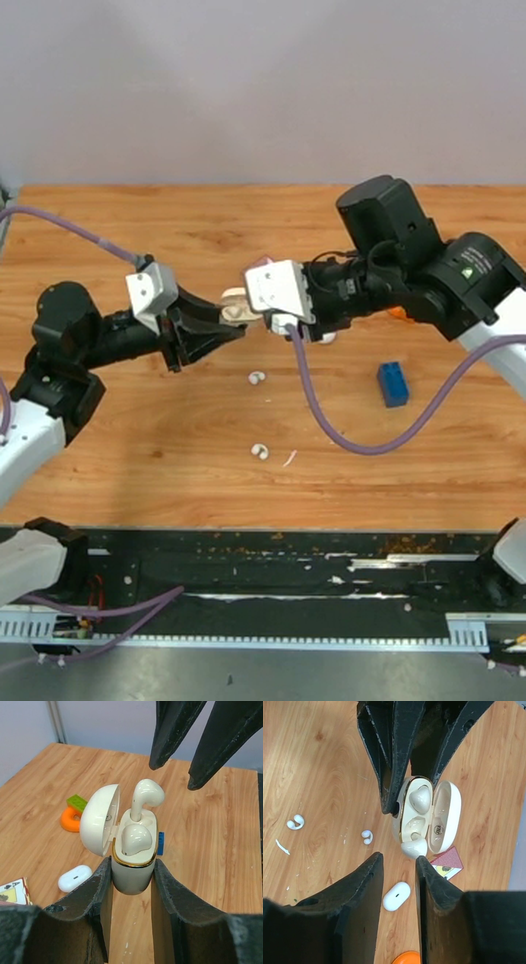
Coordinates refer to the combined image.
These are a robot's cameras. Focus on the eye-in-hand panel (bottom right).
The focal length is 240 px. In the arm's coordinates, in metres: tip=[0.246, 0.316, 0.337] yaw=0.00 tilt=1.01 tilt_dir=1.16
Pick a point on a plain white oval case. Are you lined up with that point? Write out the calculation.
Plain white oval case: pixel (396, 896)
Going straight down, the gripper lands at: (311, 843)
Gap right in the picture ≈ 0.158 m
Gap up in the picture ≈ -0.112 m
Picture right, in the arm's axes = (cos(yaw), sin(yaw)) = (cos(0.00), sin(0.00)) = (1.000, 0.000)
Picture up, in the arm's axes = (-sin(yaw), cos(yaw)) = (0.000, 1.000)
Move = gap right × picture right + gap up × picture up = 0.158 × (1.000, 0.000) + (-0.112) × (0.000, 1.000) = (0.158, -0.112) m
Target = tip + move = (0.246, 0.316) + (0.158, -0.112) = (0.404, 0.204) m
Distance to move = √(0.158² + (-0.112)²) = 0.194 m
Lined up (within 0.02 m)? 0.194 ≥ 0.02, so no
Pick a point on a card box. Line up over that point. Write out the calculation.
Card box: pixel (446, 861)
Going straight down, the gripper lands at: (311, 843)
Gap right in the picture ≈ 0.289 m
Gap up in the picture ≈ -0.049 m
Picture right, in the arm's axes = (cos(yaw), sin(yaw)) = (cos(0.00), sin(0.00)) = (1.000, 0.000)
Picture up, in the arm's axes = (-sin(yaw), cos(yaw)) = (0.000, 1.000)
Move = gap right × picture right + gap up × picture up = 0.289 × (1.000, 0.000) + (-0.049) × (0.000, 1.000) = (0.289, -0.049) m
Target = tip + move = (0.246, 0.316) + (0.289, -0.049) = (0.535, 0.267) m
Distance to move = √(0.289² + (-0.049)²) = 0.293 m
Lined up already (within 0.02 m)? 0.293 ≥ 0.02, so no
